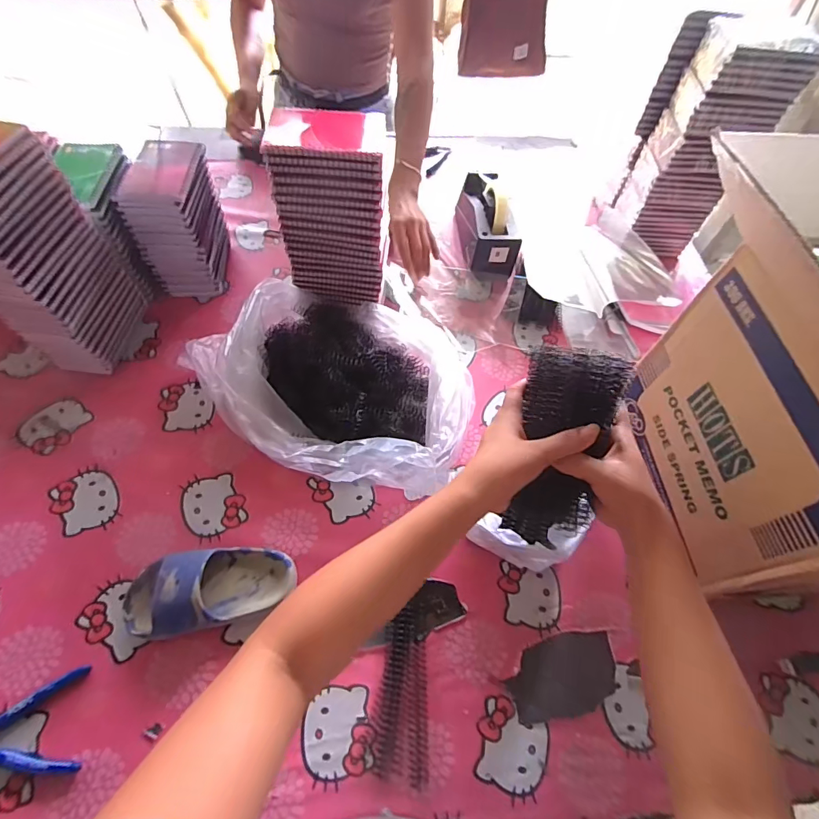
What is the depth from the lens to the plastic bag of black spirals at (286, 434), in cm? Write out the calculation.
Edges: (185, 347), (469, 422)
True size parallel to the image plane: about 40.5 cm
Apparent size = sqrt((469 - 185)^2 + (422 - 347)^2) = 294 px
Focal length: about 440 px
Depth = focal length * true size / apparent size = 440 * 40.5 / 294 = 60.6 cm
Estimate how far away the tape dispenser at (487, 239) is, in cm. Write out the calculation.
Edges: (475, 173), (498, 277)
True size parallel to the image plane: about 19.3 cm
Apparent size = sqrt((498 - 475)^2 + (277 - 173)^2) = 107 px
Depth = focal length * true size / apparent size = 440 * 19.3 / 107 = 79.4 cm
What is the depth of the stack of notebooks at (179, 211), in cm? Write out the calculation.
Edges: (155, 139), (202, 302)
True size parallel to the image plane: about 26.2 cm
Apparent size = sqrt((202 - 155)^2 + (302 - 139)^2) = 170 px
Depth = focal length * true size / apparent size = 440 * 26.2 / 170 = 67.8 cm
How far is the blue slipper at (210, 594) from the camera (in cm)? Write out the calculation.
Edges: (123, 607), (296, 566)
True size parallel to the image plane: about 19.4 cm
Apparent size = sqrt((296 - 123)^2 + (607 - 566)^2) = 178 px
Depth = focal length * true size / apparent size = 440 * 19.4 / 178 = 48.0 cm
